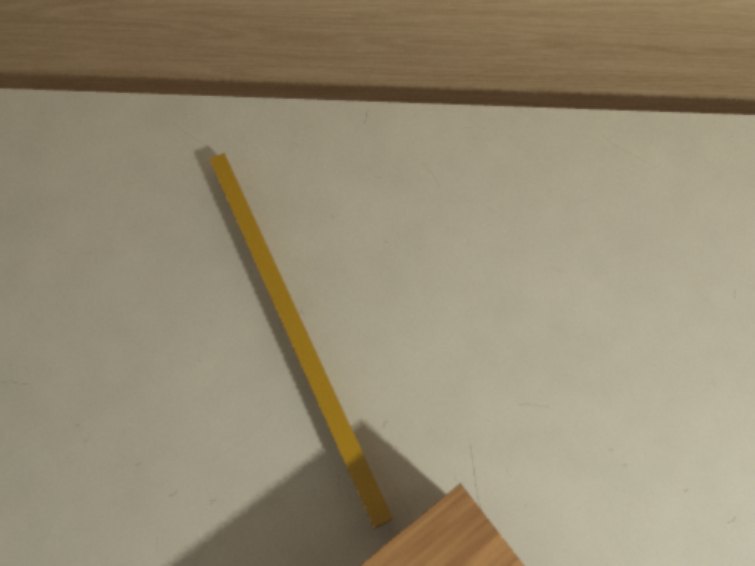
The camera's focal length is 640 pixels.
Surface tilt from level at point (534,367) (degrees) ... 0
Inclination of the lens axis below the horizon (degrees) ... 66
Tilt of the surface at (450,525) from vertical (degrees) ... 90
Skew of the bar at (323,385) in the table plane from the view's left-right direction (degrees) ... 64
